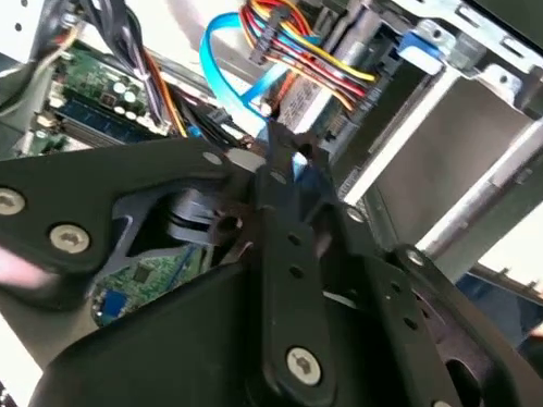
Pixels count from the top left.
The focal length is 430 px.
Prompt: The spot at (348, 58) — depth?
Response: 0.179 m

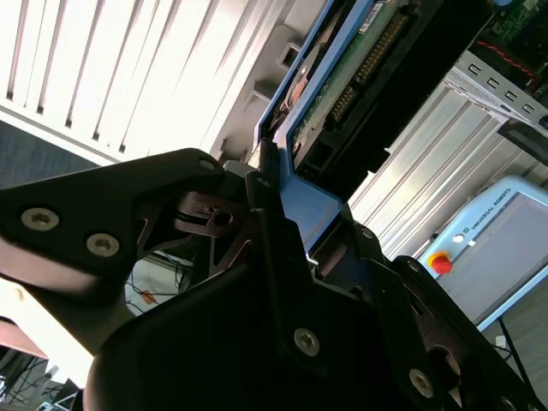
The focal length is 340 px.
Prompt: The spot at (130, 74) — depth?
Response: 0.450 m

